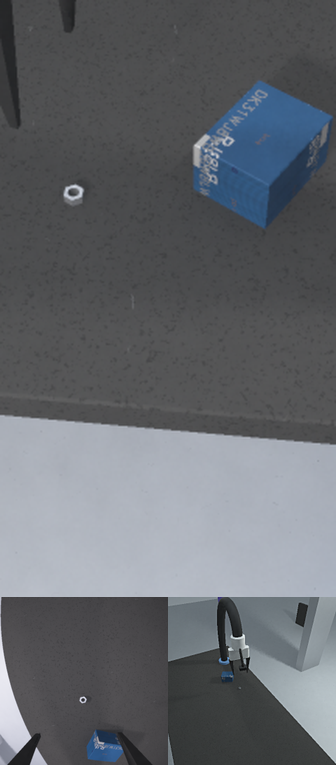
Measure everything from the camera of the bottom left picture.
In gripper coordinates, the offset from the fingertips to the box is 2.2 inches to the right, 3.9 inches down and 2.9 inches forward.
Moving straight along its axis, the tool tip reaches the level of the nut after 4.7 inches.
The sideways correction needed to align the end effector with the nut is 0.5 inches to the right.
